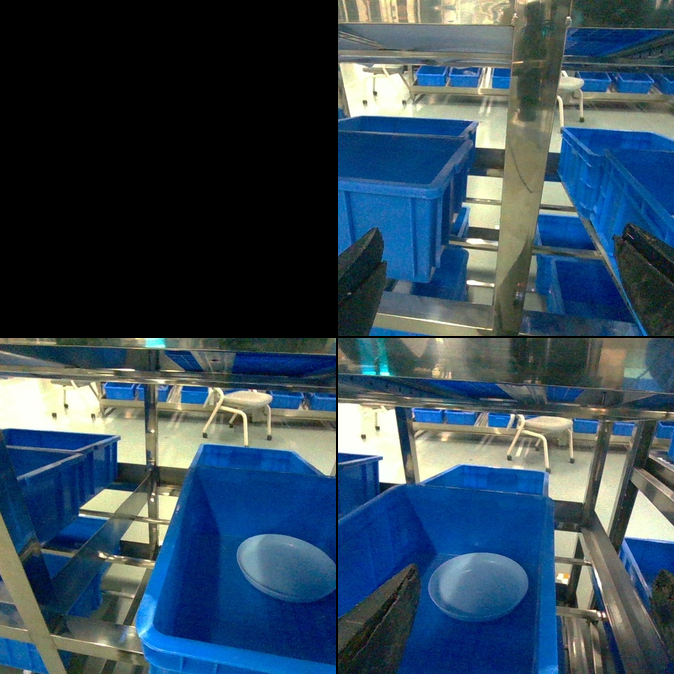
Along the gripper's pointing direction, the steel post at (530, 175) lies ahead of the fingertips by 6 inches.
The lateral correction needed for the steel post at (530, 175) is to the right.
